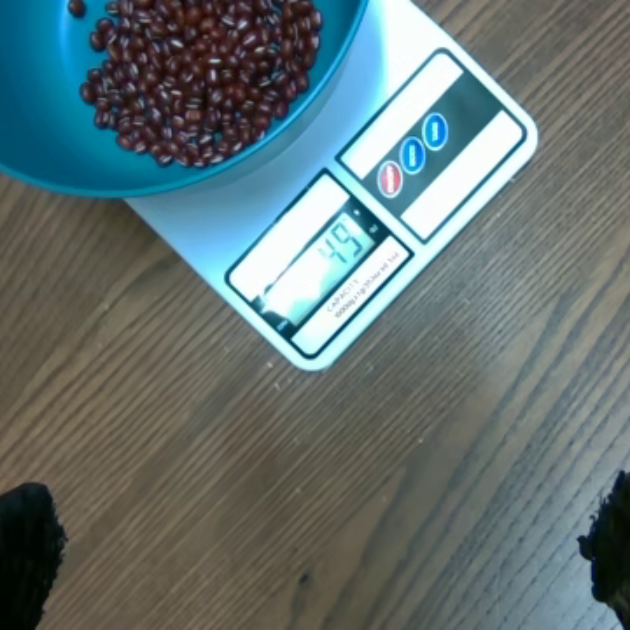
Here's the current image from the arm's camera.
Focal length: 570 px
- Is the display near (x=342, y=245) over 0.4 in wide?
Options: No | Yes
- Yes
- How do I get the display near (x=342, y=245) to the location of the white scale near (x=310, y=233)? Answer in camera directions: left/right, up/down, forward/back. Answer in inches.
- 0.6 in left, 0.2 in up and 0.0 in back
